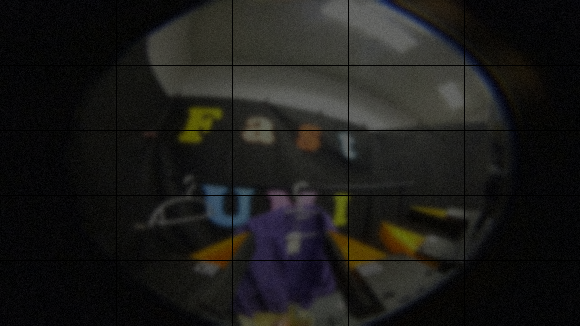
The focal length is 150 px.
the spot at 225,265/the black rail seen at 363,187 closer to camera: the spot at 225,265
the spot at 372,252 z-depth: 4 in
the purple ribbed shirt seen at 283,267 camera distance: 12 in
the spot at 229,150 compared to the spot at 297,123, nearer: the spot at 229,150
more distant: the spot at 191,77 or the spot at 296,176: the spot at 191,77
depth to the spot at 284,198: 35 in
